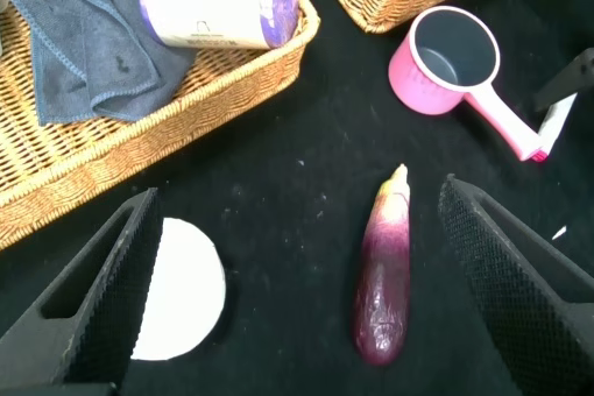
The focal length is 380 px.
check: width of the eggplant < 5 cm? Return a boolean.
true

How long is the eggplant physically? Use cm. Roughly is fine. Digits only.
14

The eggplant is how far from the camera? Use cm. Roughly is fine. Digits only.
28

